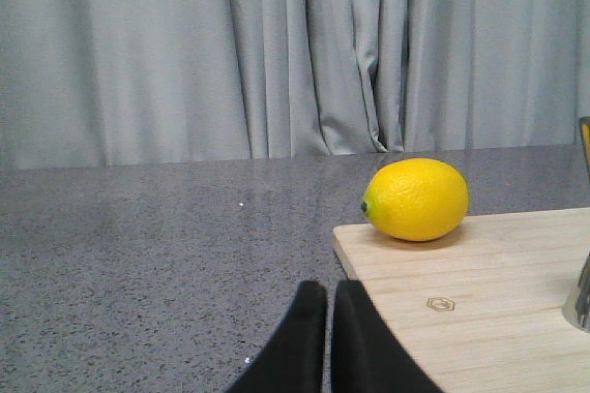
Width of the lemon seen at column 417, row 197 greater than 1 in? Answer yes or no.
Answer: yes
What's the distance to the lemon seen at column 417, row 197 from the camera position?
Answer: Estimated at 373 mm.
